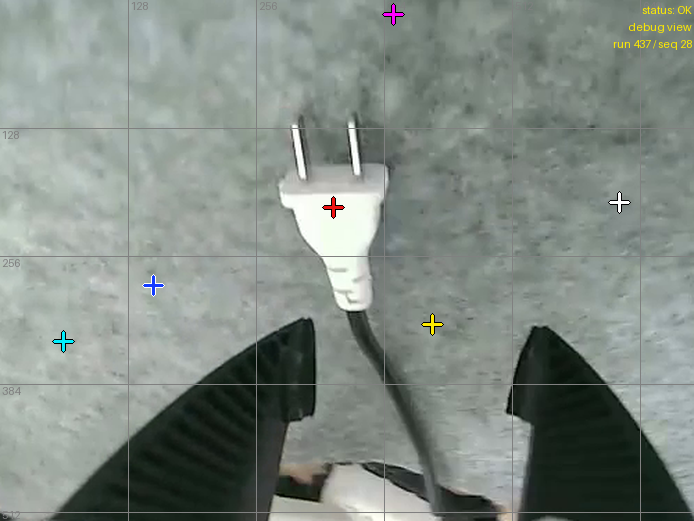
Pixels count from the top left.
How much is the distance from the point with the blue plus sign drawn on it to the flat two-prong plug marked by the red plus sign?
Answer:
Around 7.4 centimeters.
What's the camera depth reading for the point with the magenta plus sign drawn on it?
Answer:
Roughly 12.3 centimeters from the viewpoint.
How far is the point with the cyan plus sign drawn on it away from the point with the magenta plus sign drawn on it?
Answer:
~15.7 centimeters
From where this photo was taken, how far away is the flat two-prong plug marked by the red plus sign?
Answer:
The flat two-prong plug marked by the red plus sign sits about 14.3 centimeters away.
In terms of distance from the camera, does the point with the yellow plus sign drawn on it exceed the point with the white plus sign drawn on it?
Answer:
yes
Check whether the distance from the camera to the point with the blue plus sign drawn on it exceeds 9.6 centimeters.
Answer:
yes
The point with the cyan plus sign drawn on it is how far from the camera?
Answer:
21.4 centimeters, roughly.
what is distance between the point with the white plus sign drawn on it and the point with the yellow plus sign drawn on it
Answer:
They're about 6.5 centimeters apart.
